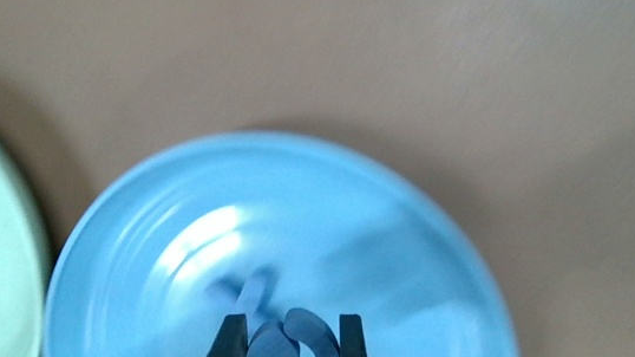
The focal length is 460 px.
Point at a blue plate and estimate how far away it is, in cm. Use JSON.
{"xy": [218, 209], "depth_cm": 20.4}
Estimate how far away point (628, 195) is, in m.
0.183
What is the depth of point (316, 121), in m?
0.202
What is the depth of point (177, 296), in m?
0.212
